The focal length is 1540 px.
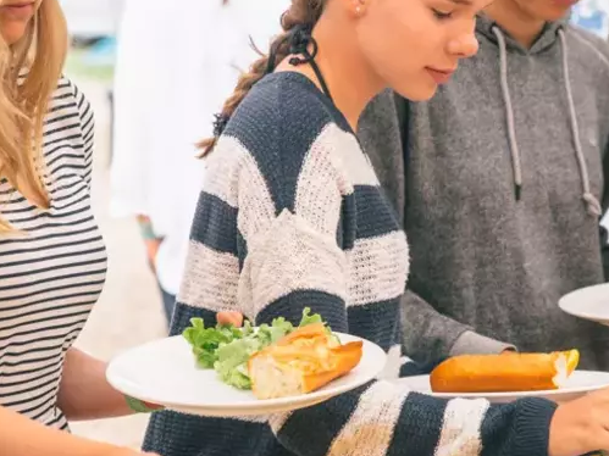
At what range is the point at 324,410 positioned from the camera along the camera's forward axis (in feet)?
6.07

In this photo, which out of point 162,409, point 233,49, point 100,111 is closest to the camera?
point 162,409

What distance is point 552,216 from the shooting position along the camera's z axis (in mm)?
2533

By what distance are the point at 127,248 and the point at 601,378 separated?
5.83 meters

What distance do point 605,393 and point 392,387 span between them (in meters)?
0.26

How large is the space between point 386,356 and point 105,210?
231 inches

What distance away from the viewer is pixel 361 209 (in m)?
1.98

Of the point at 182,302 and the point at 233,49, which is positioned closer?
the point at 182,302

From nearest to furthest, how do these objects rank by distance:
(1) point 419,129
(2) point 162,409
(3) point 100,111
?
(2) point 162,409, (1) point 419,129, (3) point 100,111

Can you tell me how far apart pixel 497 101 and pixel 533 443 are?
811 millimetres

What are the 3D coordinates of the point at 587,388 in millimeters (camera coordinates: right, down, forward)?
(377, 214, 2033)

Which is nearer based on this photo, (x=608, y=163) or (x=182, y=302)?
(x=182, y=302)

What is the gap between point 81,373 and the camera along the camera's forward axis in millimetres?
2034

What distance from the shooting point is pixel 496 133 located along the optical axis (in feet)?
8.12

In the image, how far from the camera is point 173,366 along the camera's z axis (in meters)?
1.79

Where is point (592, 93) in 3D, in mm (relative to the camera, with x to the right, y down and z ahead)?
(499, -234, 2650)

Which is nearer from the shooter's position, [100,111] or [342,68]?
[342,68]

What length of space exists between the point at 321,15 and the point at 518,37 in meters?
0.57

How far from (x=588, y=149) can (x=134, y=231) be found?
551 centimetres

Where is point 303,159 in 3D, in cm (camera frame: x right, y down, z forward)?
(0, -9, 192)

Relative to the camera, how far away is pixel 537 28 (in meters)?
2.57

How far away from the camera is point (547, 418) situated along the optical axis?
1.85 metres

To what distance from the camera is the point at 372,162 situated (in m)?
2.34
